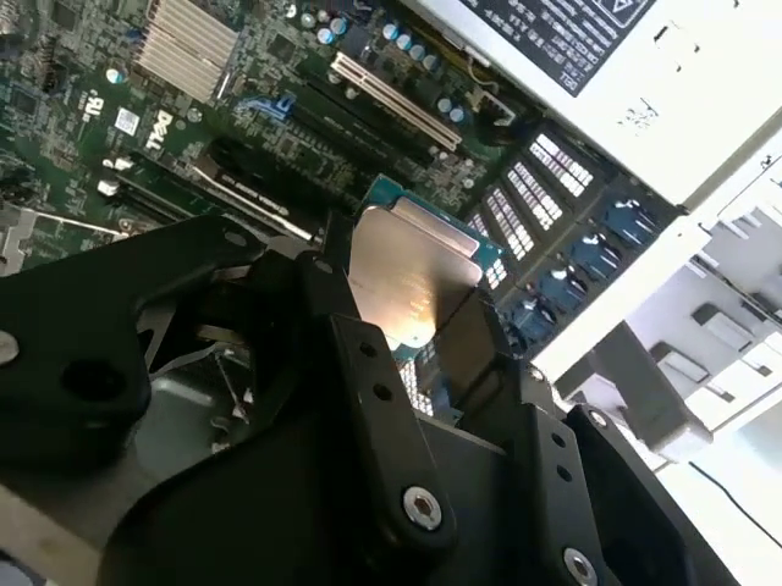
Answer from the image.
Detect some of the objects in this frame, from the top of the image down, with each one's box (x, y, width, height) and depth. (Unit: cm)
- silver metal heatsink: [137, 0, 101, 103]; 26.5 cm
- green computer motherboard: [0, 0, 539, 272]; 29.0 cm

